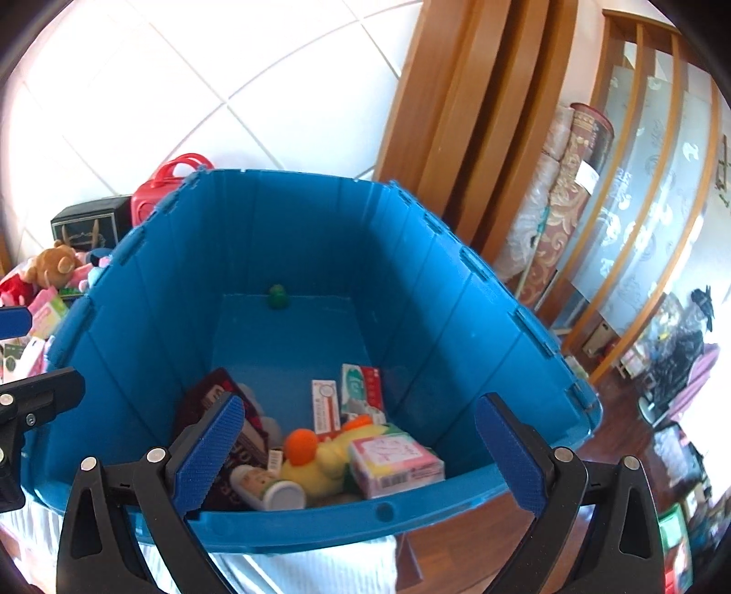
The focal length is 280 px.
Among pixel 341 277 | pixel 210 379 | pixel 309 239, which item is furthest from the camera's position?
pixel 341 277

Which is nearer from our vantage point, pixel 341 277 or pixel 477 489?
pixel 477 489

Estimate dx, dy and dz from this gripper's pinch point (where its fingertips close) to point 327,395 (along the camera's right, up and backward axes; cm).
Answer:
(-5.5, -10.2, -32.1)

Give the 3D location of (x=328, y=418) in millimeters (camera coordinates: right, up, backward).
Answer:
(-50, -167, -419)

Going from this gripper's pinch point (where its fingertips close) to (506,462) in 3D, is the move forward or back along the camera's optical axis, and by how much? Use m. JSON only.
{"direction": "back", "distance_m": 0.053}

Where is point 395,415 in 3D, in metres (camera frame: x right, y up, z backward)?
(0.060, -0.174, -0.454)

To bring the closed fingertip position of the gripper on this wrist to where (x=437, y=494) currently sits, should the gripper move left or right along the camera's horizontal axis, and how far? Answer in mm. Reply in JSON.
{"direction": "right", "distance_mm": 36}

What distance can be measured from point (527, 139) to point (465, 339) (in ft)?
2.372

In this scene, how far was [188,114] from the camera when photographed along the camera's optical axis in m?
0.500

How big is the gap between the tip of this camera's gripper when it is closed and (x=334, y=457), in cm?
20.3

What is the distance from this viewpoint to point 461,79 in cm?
48.6

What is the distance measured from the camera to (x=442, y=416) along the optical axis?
0.342 m

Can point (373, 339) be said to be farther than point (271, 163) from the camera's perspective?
No

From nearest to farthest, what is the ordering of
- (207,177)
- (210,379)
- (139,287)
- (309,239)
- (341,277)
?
(139,287) < (210,379) < (207,177) < (309,239) < (341,277)

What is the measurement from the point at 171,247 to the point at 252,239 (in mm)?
276

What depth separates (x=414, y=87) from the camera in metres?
0.519

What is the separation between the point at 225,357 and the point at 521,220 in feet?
3.150

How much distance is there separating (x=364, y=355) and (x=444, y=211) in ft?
1.683

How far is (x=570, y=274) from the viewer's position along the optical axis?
1004mm

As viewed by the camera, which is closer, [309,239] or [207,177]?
[207,177]

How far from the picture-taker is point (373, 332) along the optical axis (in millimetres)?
566

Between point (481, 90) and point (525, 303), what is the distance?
0.850 meters

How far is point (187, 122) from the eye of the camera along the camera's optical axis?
20.27 inches

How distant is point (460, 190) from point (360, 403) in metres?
0.651

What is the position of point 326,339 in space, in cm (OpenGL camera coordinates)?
(-6.9, -5.7, -58.1)

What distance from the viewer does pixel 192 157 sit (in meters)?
0.534

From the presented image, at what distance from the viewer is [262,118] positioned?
580 mm
